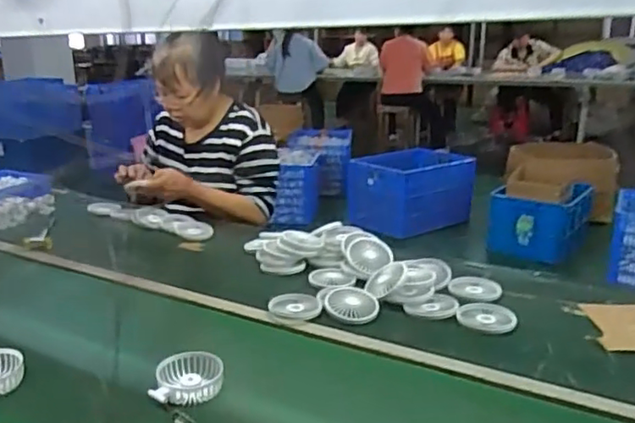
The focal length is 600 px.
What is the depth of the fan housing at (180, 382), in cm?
80.7
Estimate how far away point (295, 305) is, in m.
1.01
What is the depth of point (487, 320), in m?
0.96
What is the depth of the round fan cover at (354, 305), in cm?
99.8
